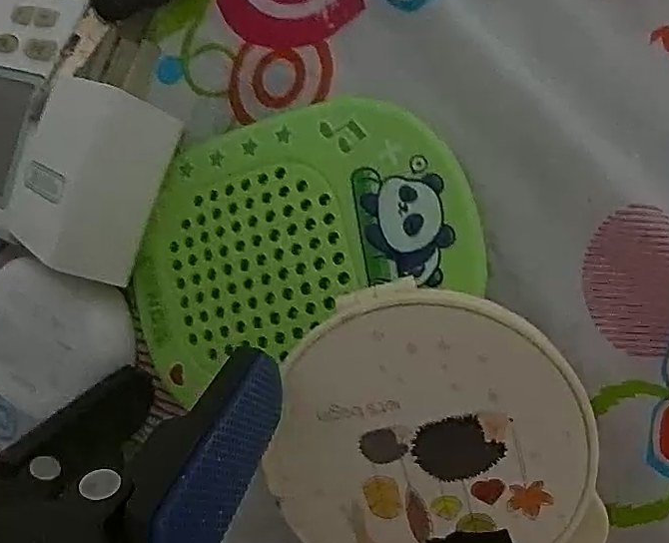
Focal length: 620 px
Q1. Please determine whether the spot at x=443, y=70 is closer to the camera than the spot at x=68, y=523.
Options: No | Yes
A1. No

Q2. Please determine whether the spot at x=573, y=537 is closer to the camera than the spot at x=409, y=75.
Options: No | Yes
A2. Yes

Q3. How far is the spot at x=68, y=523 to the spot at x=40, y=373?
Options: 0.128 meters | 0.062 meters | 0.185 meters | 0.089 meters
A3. 0.089 meters

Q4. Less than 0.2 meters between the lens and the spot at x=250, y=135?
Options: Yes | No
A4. Yes

